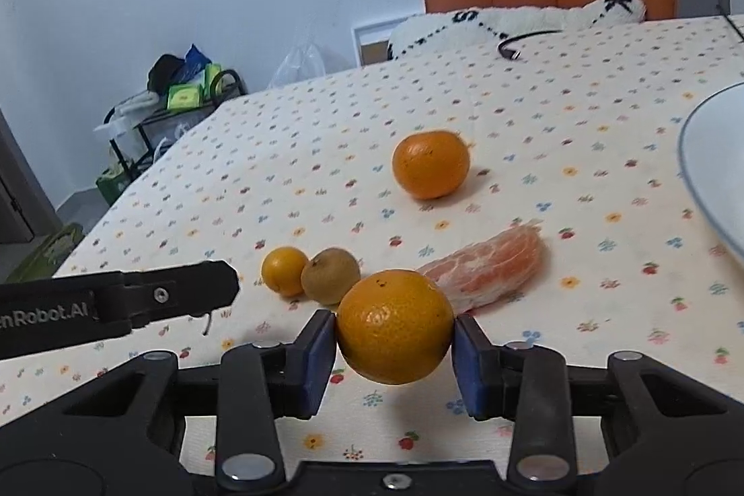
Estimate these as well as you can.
**In the picture, would the white plate seen at column 733, row 190 be moved right or left to get to the small yellow-orange fruit seen at column 284, row 270?**
left

**To get to the brownish round fruit seen at column 331, row 275, must the white plate seen at column 733, row 190 move right or left in the picture?**
left

**Is the small yellow-orange fruit seen at column 284, row 270 closer to the camera than the orange tangerine seen at column 395, row 324? Answer closer if so, farther if not.**
farther

**Hey, can you tell me if the larger tangerine seen at column 430, row 165 is wider than 6 centimeters?**
Nope

**To get the orange tangerine seen at column 395, row 324 to the larger tangerine seen at column 430, row 165, which way does it have to go in the frame: down or up?**
up

**Given the orange tangerine seen at column 395, row 324, is the white plate seen at column 733, row 190 left or right of it in the image?**
right

